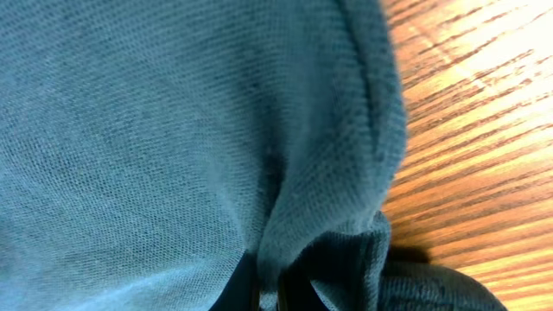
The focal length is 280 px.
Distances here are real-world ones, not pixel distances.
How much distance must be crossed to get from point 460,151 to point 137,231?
94 mm

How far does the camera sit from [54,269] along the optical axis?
10.3 centimetres

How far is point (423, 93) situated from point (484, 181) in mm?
34

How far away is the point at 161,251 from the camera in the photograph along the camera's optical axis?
0.093 m

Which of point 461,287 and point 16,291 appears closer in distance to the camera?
point 461,287

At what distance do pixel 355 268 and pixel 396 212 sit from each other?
0.021 meters

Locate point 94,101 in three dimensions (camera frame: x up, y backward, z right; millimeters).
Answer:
(13, -67, -43)

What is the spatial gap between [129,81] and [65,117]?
0.070 feet

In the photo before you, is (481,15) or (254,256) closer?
(481,15)

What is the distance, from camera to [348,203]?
6.6 centimetres

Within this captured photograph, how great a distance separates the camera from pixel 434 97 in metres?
0.058

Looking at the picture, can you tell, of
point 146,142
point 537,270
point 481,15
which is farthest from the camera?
point 537,270

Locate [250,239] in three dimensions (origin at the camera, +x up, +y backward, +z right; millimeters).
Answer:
(-26, -87, -7)

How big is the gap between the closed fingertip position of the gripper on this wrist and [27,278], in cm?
9.6

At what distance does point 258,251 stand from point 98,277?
67 millimetres

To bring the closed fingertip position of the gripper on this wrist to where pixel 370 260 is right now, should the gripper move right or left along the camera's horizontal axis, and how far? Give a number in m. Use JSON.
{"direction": "right", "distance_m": 0.028}

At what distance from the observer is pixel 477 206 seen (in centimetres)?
7.8

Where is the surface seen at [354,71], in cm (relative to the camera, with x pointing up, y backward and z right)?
(1.7, -5.6, 1.6)

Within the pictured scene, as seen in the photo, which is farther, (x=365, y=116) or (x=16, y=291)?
(x=16, y=291)

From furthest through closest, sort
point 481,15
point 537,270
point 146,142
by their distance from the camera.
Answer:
1. point 537,270
2. point 146,142
3. point 481,15

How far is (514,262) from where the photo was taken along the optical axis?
0.302 ft

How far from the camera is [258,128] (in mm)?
69

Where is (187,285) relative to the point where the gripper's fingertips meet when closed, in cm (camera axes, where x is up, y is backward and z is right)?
(-1.5, -1.0, -3.2)

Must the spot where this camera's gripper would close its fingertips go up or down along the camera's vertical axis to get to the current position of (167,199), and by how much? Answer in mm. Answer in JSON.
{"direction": "up", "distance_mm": 22}

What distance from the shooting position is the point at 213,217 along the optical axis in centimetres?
8.6

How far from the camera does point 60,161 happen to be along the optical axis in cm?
7.6

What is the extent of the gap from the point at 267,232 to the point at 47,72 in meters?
0.066
